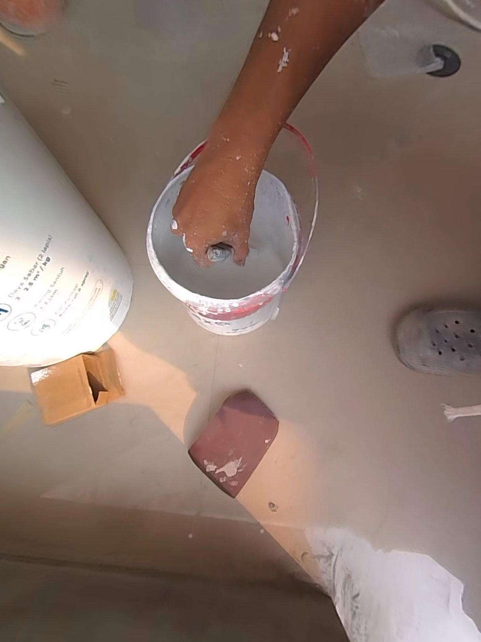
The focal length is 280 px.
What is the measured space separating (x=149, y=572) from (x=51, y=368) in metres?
0.33

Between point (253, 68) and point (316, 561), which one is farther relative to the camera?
point (316, 561)

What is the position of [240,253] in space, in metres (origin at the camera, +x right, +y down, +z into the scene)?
(0.000, -0.081, 0.340)

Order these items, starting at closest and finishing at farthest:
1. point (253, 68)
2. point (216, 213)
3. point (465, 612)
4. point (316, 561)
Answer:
point (253, 68) → point (216, 213) → point (316, 561) → point (465, 612)

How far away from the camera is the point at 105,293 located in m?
0.40

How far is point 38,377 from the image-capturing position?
438 mm

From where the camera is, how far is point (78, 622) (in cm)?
31.7

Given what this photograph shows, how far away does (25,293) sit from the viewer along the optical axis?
27.6 cm

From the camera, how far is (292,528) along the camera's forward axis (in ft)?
1.34

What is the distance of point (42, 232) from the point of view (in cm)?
26.7

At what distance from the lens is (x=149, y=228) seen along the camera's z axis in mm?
320

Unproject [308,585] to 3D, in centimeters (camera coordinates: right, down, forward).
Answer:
(9.5, 37.0, 39.2)

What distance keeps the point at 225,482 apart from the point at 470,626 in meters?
0.44

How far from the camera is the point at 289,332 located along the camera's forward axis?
507mm

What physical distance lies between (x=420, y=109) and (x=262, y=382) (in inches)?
27.02

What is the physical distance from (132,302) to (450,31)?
0.92m

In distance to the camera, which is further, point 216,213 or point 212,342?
point 212,342

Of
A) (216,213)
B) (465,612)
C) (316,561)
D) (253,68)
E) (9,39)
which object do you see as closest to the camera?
(253,68)

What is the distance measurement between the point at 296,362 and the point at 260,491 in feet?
0.68

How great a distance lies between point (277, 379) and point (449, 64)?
0.80 meters

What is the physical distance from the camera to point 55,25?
24.93 inches

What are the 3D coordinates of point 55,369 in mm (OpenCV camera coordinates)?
(-291, 76, 440)

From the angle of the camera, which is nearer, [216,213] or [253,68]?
[253,68]
